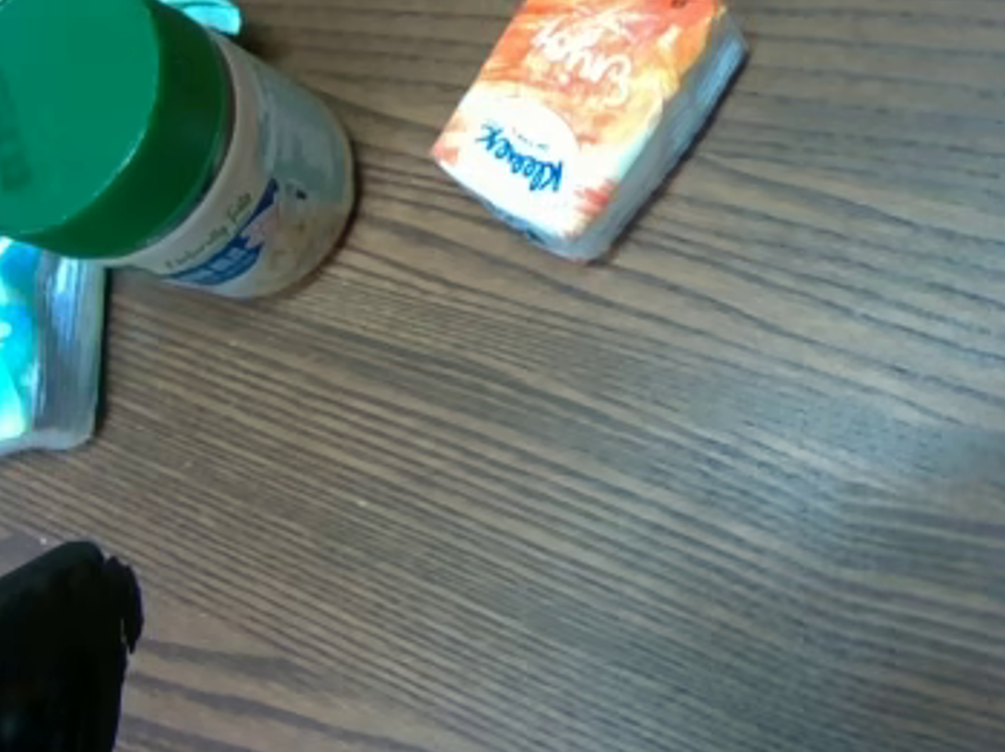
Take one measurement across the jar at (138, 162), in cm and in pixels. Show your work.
Actual span: about 5.9 cm
Opposite edges: (95, 259), (200, 28)
Apparent span = sqrt((200 - 95)^2 + (259 - 28)^2) = 254 px
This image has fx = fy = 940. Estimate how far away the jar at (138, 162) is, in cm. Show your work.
Depth = focal length * actual span / apparent span = 940 * 5.9 / 254 = 21.8 cm
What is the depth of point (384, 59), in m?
0.291
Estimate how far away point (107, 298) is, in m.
0.301
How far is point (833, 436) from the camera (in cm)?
22.8
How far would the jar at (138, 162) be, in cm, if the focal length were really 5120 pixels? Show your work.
Depth = focal length * actual span / apparent span = 5120 * 5.9 / 254 = 118.9 cm
